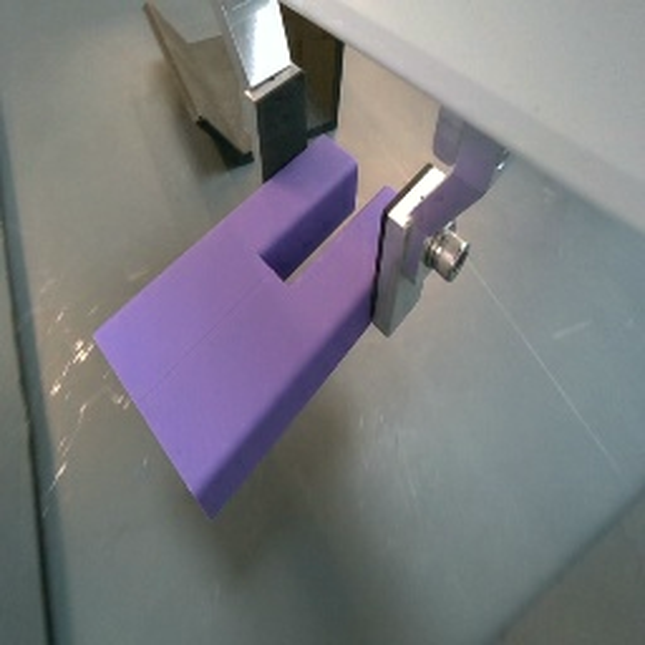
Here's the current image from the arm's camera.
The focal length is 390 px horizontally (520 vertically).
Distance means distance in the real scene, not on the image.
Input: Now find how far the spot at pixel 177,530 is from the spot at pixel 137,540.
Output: ~1.7 cm
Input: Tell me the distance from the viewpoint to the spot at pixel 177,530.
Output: ~17.2 cm
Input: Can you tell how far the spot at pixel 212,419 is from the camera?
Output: ~11.2 cm
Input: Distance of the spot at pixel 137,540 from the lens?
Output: ~16.9 cm
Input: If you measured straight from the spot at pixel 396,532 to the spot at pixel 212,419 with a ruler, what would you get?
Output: ~10.5 cm
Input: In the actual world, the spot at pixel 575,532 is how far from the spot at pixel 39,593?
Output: ~22.9 cm
